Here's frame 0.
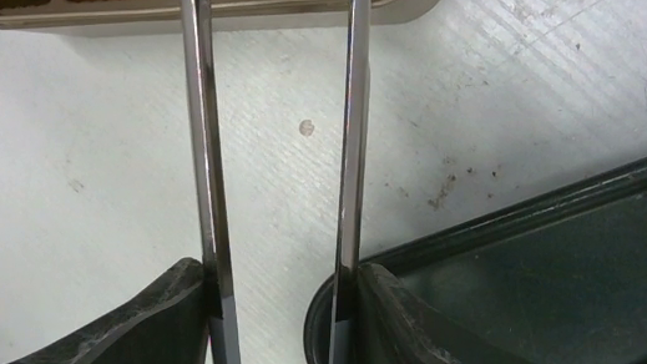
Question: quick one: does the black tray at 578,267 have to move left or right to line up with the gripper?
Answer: left

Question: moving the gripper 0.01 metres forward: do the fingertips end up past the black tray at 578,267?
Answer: no

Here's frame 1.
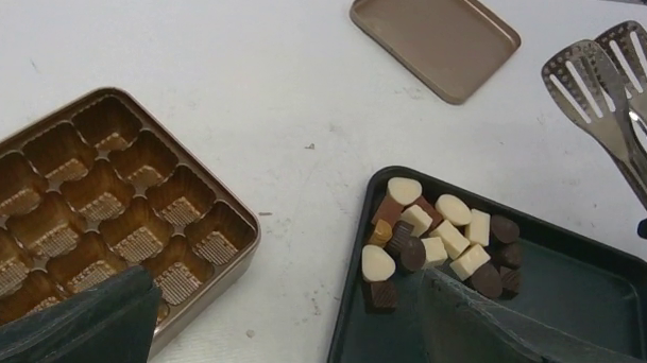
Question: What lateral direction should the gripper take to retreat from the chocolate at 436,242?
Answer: left

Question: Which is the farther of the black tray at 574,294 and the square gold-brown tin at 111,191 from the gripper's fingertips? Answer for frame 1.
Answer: the black tray

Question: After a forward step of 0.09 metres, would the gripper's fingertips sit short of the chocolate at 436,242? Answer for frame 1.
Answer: yes

